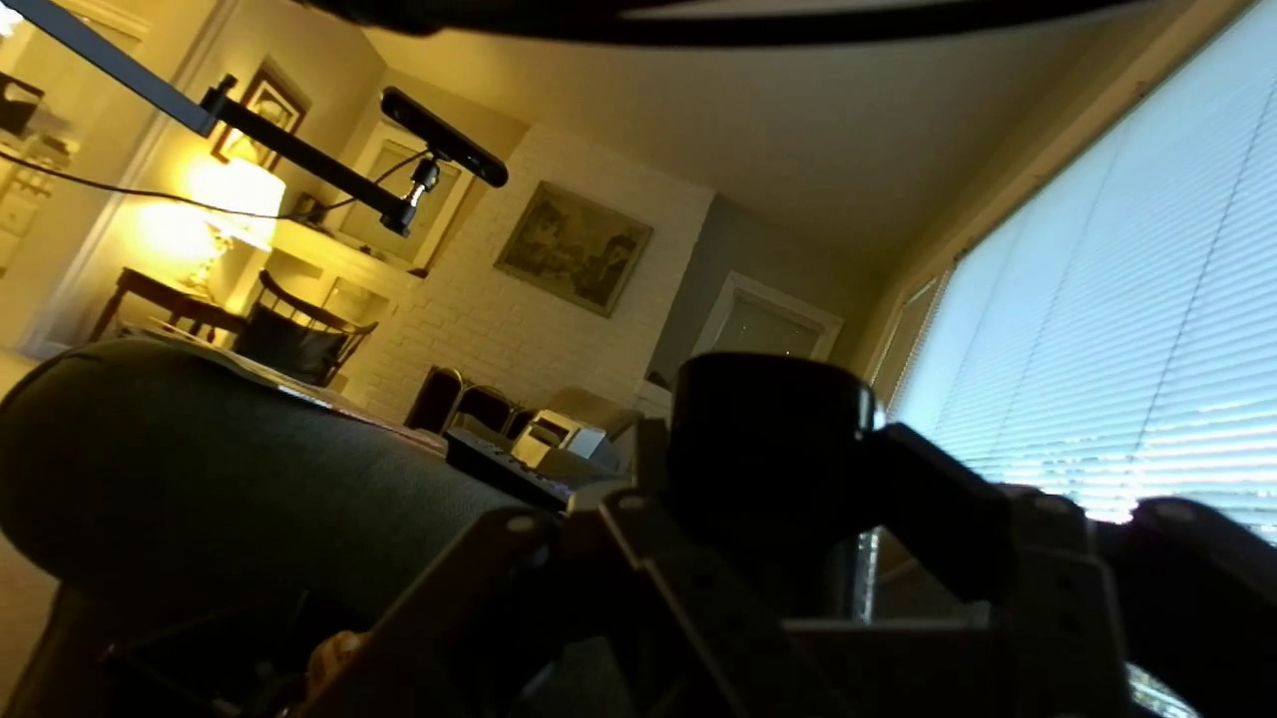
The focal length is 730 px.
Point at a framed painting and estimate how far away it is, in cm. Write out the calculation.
Position in the image: (574, 245)
Endpoints: (519, 221), (630, 274)
Size in pixels = √((630 - 519)² + (274 - 221)²) = 123 px
Actual size ≈ 69.0 cm
Depth = focal length × actual size / size in pixels = 730 × 69.0 / 123 = 409.5 cm
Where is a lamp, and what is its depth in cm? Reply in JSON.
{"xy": [236, 185], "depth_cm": 406.6}
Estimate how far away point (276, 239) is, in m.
4.260
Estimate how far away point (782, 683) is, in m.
0.075
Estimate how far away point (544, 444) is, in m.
2.865
